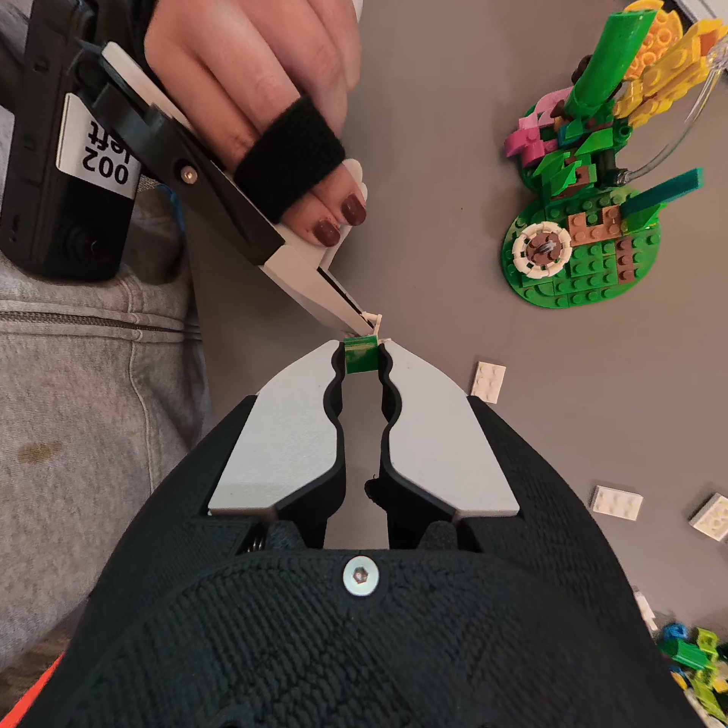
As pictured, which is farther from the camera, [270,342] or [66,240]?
[270,342]

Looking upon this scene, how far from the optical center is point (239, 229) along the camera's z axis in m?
0.113

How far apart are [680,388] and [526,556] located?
194 mm

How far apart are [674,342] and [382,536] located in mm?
219

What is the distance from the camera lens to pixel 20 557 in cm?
14.7

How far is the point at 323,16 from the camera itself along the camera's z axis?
0.108 metres

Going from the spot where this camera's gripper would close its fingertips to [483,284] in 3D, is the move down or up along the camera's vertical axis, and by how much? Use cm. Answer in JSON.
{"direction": "up", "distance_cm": 4.0}

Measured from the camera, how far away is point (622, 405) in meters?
0.182

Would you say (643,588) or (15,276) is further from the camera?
(643,588)

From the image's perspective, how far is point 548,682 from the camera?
0.130 feet

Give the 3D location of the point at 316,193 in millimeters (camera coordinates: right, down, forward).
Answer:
(-19, -68, 122)

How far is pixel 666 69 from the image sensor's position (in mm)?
115

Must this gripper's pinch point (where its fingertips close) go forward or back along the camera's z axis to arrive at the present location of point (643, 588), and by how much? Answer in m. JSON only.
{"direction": "forward", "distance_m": 0.050}

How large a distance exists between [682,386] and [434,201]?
0.179 meters

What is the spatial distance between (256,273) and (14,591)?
0.679 feet

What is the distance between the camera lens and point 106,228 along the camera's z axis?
0.158m

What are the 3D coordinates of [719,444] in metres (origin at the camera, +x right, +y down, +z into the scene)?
(0.204, 0.046, 0.175)

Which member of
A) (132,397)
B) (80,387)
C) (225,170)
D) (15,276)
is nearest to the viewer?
(225,170)

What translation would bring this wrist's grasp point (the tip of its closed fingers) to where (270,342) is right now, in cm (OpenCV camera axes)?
(-6.6, -0.7, 7.2)

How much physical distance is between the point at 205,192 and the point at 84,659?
121mm

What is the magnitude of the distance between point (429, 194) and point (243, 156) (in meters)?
0.114

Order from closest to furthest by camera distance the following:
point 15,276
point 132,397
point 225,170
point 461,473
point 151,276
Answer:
point 461,473, point 225,170, point 15,276, point 132,397, point 151,276

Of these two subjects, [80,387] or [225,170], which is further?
[80,387]

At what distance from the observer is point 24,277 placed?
144 mm

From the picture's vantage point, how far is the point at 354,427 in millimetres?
214

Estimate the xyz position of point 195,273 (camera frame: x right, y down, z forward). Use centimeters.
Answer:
(-12.0, -6.5, 21.8)

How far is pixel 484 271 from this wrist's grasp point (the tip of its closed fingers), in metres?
0.096
